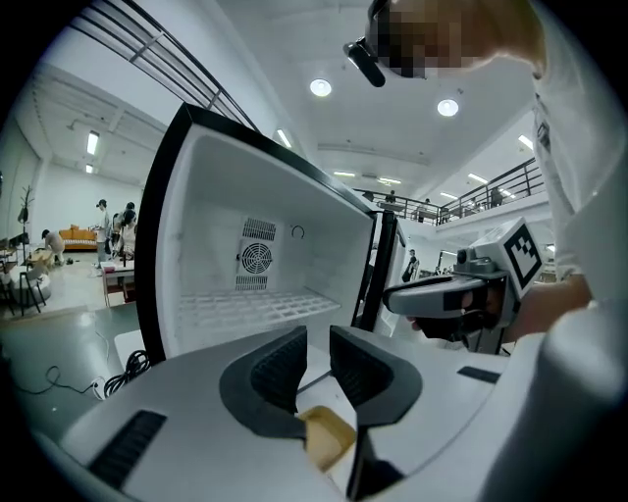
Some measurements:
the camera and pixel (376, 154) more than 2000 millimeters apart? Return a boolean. true
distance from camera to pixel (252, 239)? 363 millimeters
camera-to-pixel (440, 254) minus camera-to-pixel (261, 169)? 4525 millimeters
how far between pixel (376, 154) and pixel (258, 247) 5935 millimeters
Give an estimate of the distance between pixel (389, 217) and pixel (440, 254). 6311 millimeters
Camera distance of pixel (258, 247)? 367 millimeters
